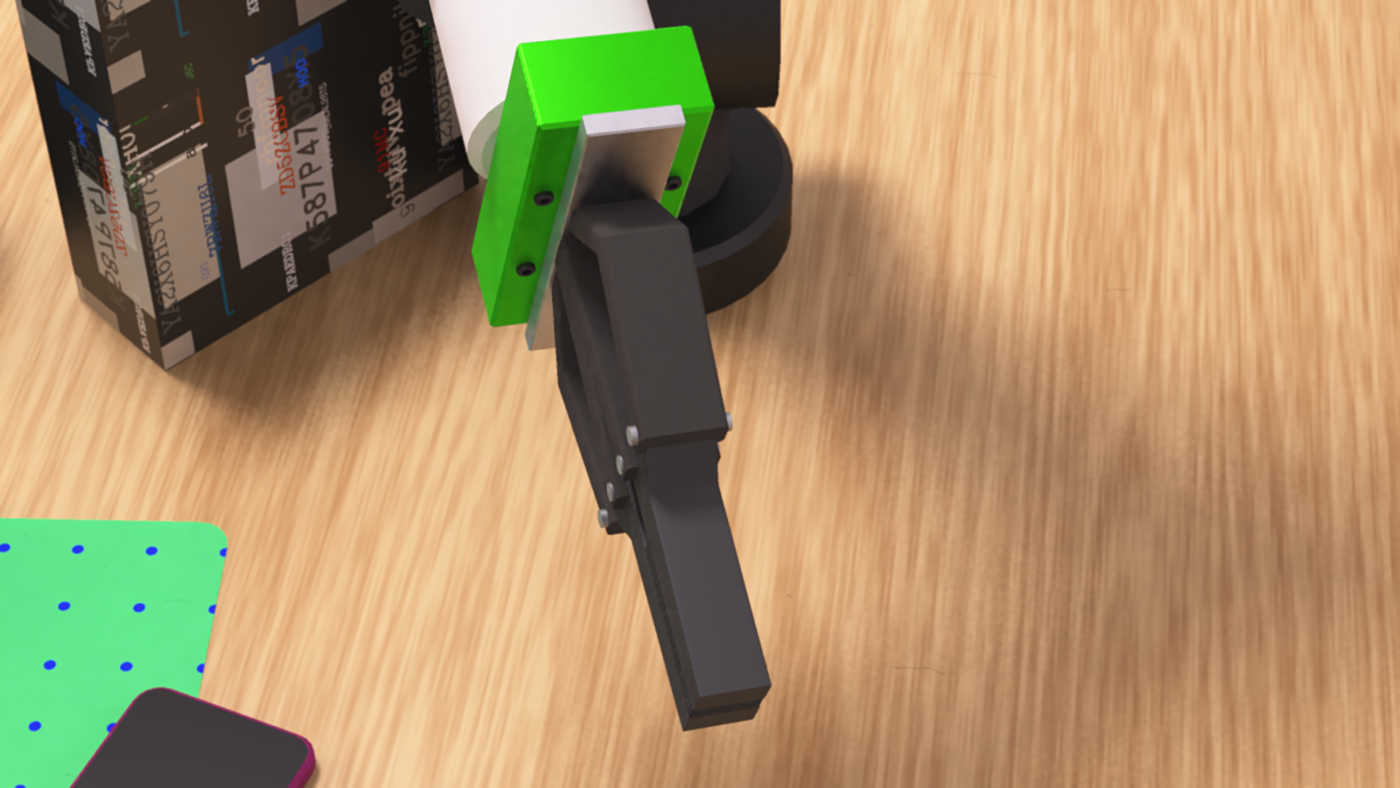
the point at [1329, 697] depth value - 38 inches
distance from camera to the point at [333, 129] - 42 inches
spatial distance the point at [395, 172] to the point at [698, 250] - 5 inches
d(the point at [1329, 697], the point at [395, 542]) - 13 inches
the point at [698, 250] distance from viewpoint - 43 inches
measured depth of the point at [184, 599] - 39 inches
